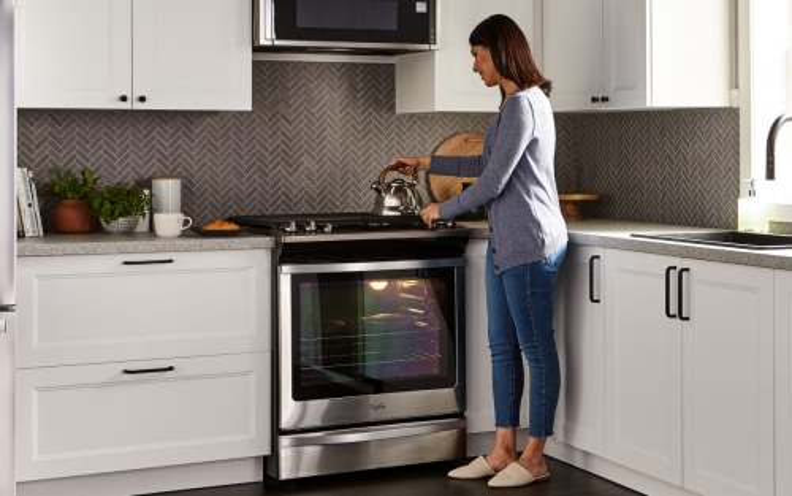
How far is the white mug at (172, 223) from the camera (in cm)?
462.1
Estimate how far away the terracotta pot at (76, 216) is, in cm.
477.0
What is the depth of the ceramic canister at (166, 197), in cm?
488.3
